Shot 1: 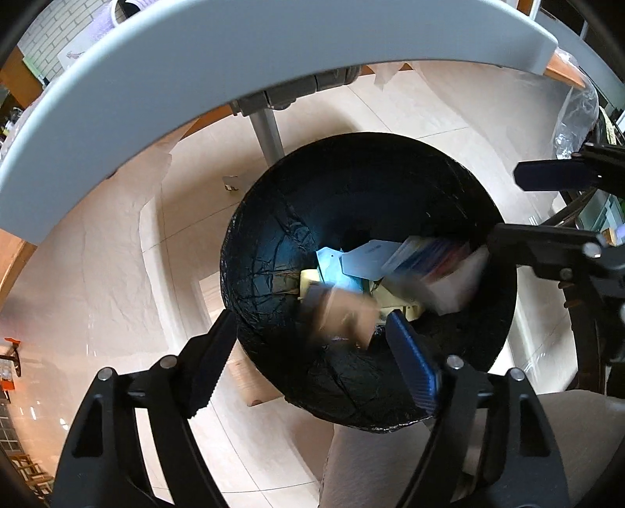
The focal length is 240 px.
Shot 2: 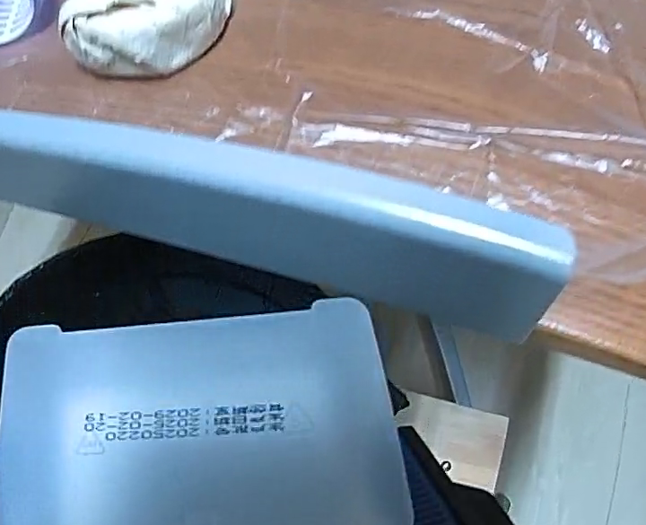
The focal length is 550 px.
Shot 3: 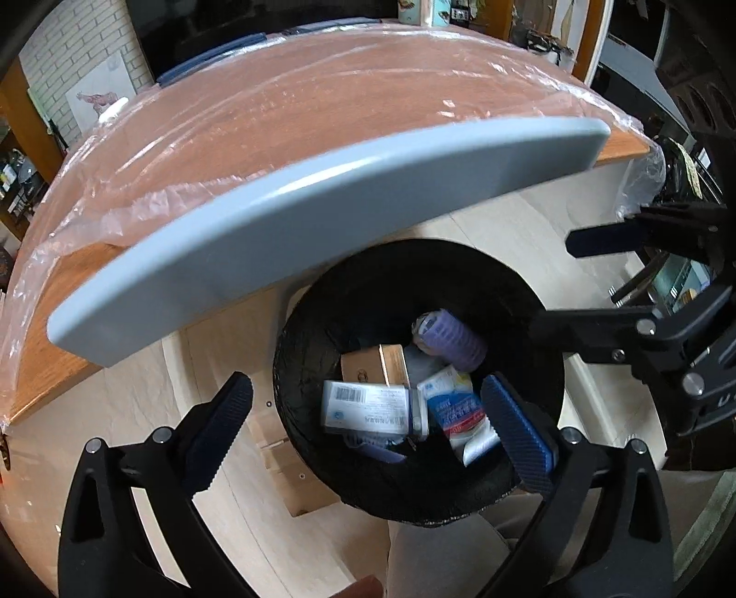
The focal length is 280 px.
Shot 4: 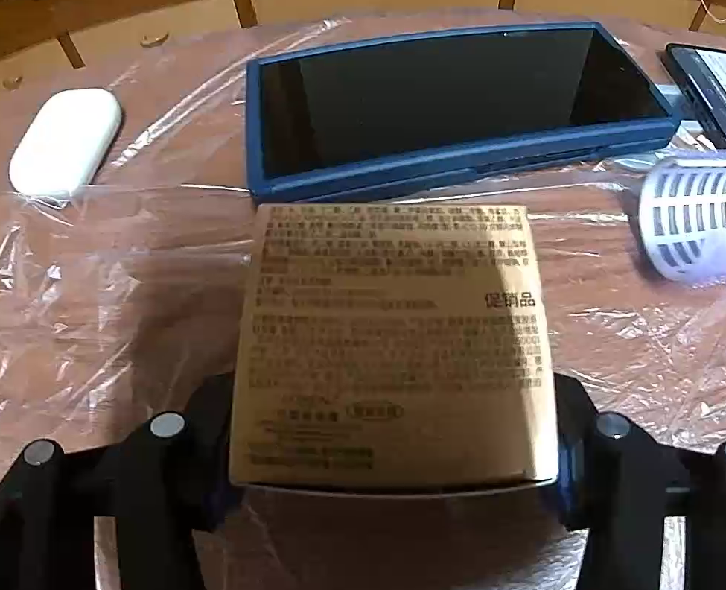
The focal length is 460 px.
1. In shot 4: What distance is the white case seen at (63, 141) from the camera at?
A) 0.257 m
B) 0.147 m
B
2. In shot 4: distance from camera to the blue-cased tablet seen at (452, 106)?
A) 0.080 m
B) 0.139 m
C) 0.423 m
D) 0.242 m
B
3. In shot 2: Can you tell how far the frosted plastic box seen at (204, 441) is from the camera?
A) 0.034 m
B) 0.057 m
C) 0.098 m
C
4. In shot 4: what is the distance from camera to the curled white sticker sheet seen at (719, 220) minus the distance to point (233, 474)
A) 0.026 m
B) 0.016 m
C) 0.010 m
A
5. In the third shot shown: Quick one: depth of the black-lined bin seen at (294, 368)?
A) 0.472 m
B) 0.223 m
B
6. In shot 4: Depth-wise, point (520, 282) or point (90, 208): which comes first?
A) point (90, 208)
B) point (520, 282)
B
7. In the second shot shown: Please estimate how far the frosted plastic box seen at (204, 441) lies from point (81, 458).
0.024 m
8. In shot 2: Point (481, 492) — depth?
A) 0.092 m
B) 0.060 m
A
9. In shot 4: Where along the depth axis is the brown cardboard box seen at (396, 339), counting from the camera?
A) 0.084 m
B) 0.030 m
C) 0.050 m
A
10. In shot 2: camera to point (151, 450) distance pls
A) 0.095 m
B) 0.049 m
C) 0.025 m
A
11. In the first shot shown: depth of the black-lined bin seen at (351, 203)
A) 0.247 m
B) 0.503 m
A
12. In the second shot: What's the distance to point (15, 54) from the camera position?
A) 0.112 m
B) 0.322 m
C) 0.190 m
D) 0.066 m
C
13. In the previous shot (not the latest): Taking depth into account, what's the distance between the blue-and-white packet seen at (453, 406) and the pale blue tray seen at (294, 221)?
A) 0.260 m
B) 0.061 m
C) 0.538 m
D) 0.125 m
A
